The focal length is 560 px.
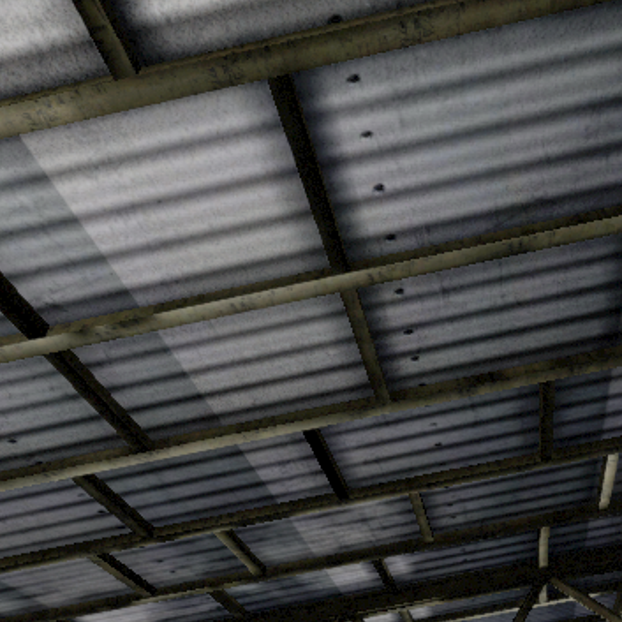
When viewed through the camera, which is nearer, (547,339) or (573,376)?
(547,339)

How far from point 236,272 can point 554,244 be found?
1.43 meters

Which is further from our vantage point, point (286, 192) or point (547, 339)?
point (547, 339)

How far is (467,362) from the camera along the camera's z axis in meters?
3.03

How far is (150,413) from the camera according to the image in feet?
10.8

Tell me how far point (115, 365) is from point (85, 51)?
1.50 metres

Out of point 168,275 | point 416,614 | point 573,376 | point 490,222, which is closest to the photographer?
point 490,222

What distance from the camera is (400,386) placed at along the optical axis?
317 cm

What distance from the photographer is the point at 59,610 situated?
197 inches

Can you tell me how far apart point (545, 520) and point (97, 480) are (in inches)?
129

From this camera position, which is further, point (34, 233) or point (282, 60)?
point (34, 233)

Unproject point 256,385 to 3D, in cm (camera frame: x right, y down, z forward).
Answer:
(-28, 41, 315)

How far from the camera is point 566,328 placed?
286cm

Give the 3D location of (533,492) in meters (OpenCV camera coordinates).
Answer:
(1.70, 1.39, 3.99)

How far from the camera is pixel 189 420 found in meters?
3.35

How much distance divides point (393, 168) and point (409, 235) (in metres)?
0.33

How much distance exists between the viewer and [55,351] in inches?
113

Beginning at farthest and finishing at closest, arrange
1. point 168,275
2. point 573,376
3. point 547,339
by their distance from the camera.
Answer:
point 573,376
point 547,339
point 168,275

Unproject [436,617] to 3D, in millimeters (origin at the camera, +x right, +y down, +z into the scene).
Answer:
(1330, 3288, 5620)

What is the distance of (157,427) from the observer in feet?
11.1

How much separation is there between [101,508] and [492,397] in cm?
270

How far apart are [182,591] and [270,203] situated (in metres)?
3.74

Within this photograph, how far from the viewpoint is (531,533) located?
14.6 ft
